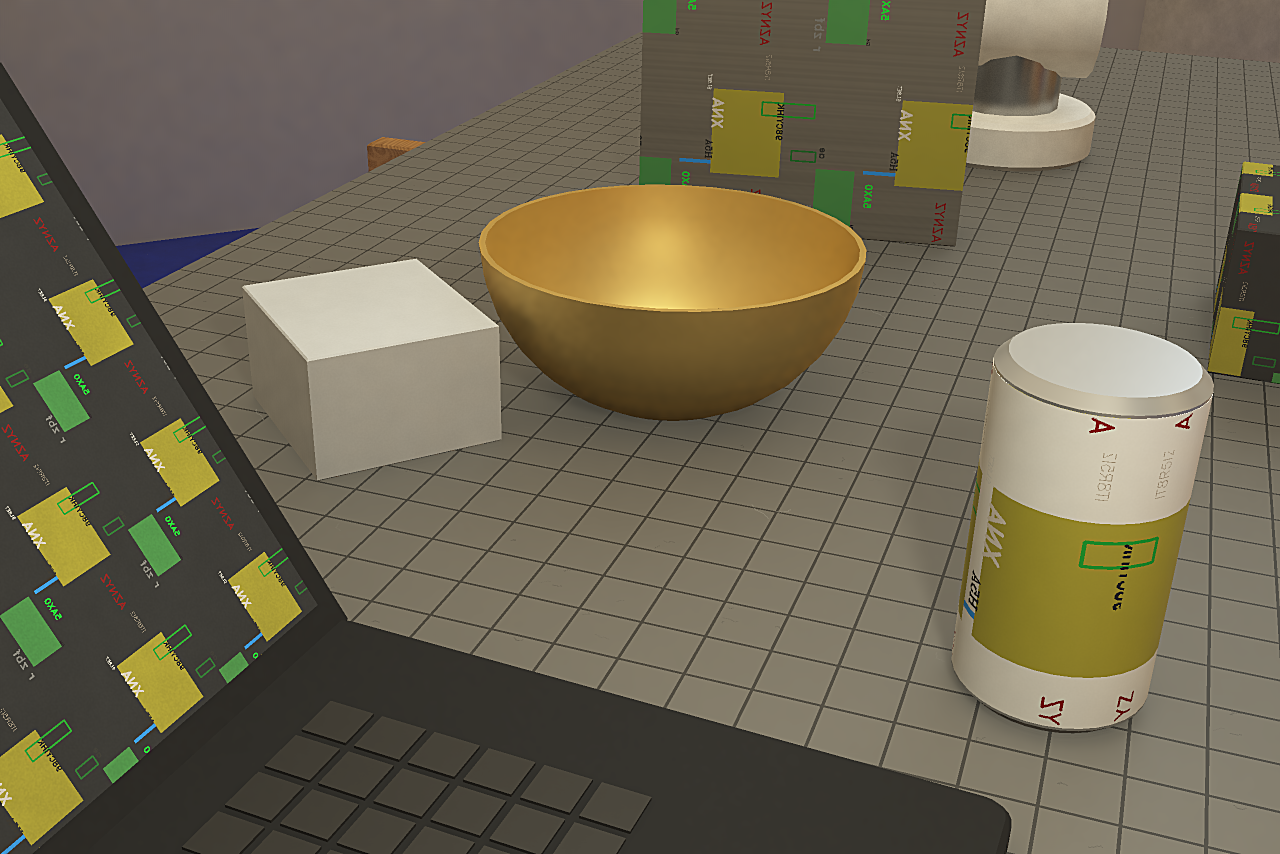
1. Depth estimate for the can @ (1077, 522), please.
[a] 17.2 inches
[b] 8.8 inches
[a]
2. What's the camera depth reading for the box @ (373, 366)?
[a] 24.0 inches
[b] 11.1 inches
[a]
3. What's the distance to the bowl @ (671, 271) from the camera position?
[a] 54.6 inches
[b] 30.3 inches
[c] 98.5 inches
[d] 177.8 inches
[b]
4. Say the depth of point (104, 453).
[a] 17.6 inches
[b] 8.3 inches
[a]
5. Of point (794, 829) and point (465, 498), which lies nearer to the camera?
[a] point (794, 829)
[b] point (465, 498)
[a]
6. Is the separation between point (604, 722) and the camera under 9.4 inches?
[a] No
[b] Yes
[a]
